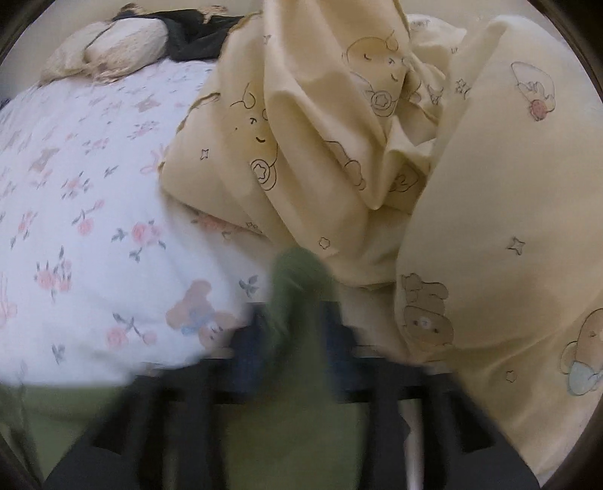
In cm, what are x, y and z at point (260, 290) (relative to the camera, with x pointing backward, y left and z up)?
(-17.6, 2.5, -3.1)

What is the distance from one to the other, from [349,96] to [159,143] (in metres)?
0.224

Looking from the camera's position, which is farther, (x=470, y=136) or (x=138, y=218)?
(x=138, y=218)

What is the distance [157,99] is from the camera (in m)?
0.267

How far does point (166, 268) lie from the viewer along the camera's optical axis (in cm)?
16.1

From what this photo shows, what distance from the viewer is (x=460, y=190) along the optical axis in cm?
7.9

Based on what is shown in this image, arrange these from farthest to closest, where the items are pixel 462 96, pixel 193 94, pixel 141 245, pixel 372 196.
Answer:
1. pixel 193 94
2. pixel 141 245
3. pixel 372 196
4. pixel 462 96

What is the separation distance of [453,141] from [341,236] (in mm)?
103

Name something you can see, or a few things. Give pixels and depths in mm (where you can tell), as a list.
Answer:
- pillow (113, 53)
- yellow cartoon-print duvet (377, 132): 120 mm

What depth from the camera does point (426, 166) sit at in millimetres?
102

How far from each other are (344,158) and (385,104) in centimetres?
4.5

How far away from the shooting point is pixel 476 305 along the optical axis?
3.30 inches

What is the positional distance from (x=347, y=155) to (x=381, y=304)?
0.451 feet

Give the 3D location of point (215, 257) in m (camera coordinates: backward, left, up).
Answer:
(-0.177, 0.062, -0.006)

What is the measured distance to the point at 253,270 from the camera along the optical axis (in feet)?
0.595

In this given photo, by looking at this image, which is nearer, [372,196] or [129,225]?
[372,196]

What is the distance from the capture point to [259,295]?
17.4 cm

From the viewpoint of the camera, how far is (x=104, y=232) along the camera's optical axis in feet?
0.505
